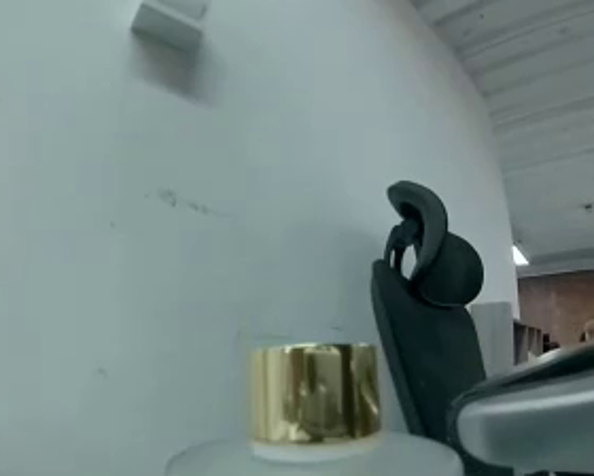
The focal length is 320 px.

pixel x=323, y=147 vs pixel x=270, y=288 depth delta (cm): 15.9
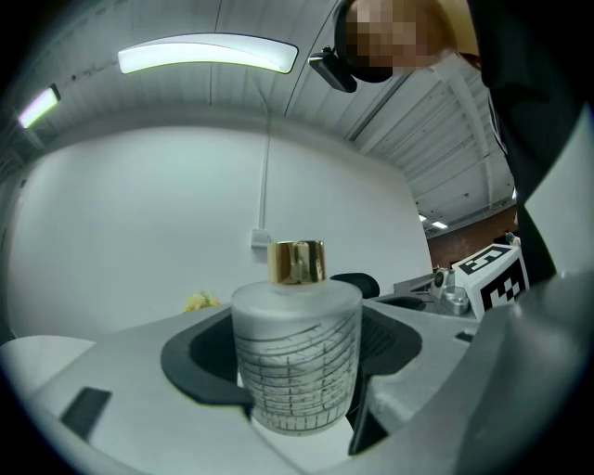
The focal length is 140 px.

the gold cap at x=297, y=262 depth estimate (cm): 7.0
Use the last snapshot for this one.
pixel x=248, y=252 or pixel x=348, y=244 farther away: pixel x=348, y=244
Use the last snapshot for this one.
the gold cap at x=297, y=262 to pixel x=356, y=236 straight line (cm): 92.2
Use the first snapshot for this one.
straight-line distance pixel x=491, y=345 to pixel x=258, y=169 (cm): 83.7
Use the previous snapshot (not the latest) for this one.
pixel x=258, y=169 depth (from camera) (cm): 42.9
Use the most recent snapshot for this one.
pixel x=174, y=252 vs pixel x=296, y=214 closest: pixel x=174, y=252
